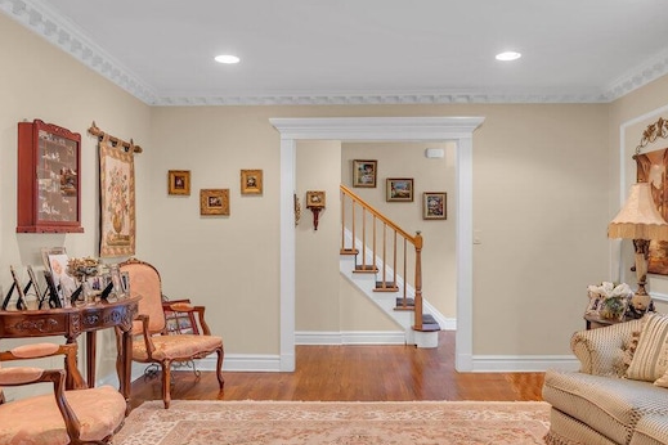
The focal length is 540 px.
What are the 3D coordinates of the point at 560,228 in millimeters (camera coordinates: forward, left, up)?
(5021, -2120, -56)

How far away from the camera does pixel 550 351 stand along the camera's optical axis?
16.4ft

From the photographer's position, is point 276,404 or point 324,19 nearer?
point 324,19

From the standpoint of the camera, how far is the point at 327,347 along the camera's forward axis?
6.27 meters

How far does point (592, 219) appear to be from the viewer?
5016mm

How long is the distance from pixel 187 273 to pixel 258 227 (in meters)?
0.82

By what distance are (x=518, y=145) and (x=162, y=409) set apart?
3811 mm

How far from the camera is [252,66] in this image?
430 cm

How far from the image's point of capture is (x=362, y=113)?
510 centimetres

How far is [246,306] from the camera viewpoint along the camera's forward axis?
513 centimetres

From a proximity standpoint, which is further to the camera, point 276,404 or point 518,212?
point 518,212

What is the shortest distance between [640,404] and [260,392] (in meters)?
2.89

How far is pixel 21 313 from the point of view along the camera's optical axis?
2.76 meters

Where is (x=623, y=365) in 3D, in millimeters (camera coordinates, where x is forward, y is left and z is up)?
(2981, -1623, -805)

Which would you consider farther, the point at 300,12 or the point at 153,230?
the point at 153,230

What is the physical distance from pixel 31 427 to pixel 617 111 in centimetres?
501

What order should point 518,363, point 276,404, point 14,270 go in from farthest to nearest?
point 518,363
point 276,404
point 14,270

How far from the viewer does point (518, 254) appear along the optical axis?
5.03 metres

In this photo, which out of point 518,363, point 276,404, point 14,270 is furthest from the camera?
point 518,363

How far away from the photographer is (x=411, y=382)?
15.5 ft

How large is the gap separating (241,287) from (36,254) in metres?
2.05

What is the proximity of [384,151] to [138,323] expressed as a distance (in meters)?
4.57

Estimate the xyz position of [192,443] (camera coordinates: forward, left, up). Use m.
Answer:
(3.30, 0.87, -1.36)
